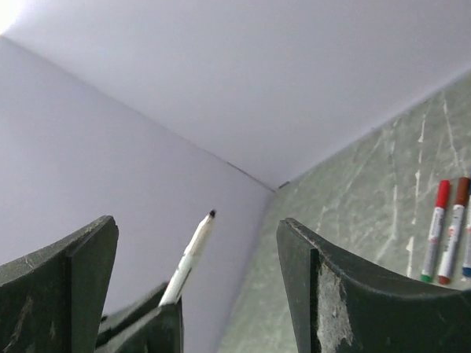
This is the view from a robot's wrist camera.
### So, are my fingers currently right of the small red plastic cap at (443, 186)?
nope

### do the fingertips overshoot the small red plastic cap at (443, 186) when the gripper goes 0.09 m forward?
nope

